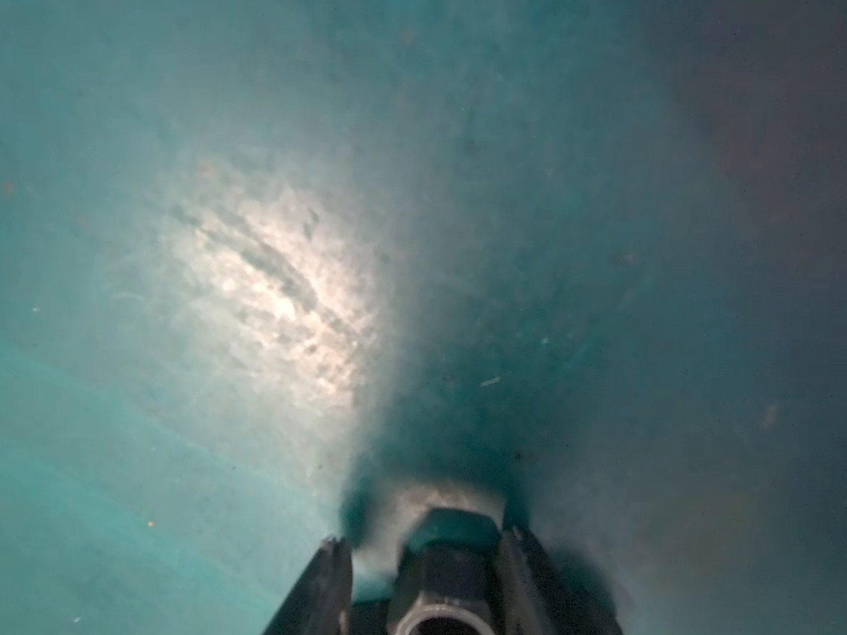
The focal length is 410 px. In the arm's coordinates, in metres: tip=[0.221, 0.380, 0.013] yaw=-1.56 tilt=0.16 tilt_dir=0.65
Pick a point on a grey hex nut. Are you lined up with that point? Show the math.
Grey hex nut: at (441, 618)
Where the gripper would land: (415, 579)
Offset right in the image ≈ 0.006 m
Offset up in the image ≈ 0.001 m
Image right, in the arm's axes = (cos(yaw), sin(yaw)) = (cos(-1.56), sin(-1.56)) = (0.011, -1.000)
Image up, in the arm's axes = (-sin(yaw), cos(yaw)) = (1.000, 0.011)
Move = offset right * image right + offset up * image up = 0.006 * (0.011, -1.000) + 0.001 * (1.000, 0.011) = (0.001, -0.006) m
Goal = tip + move = (0.221, 0.380) + (0.001, -0.006) = (0.222, 0.374) m
Length of the move = sqrt(0.001^2 + (-0.006)^2) = 0.006 m
Lined up (within 0.02 m)? 0.006 < 0.02, so yes
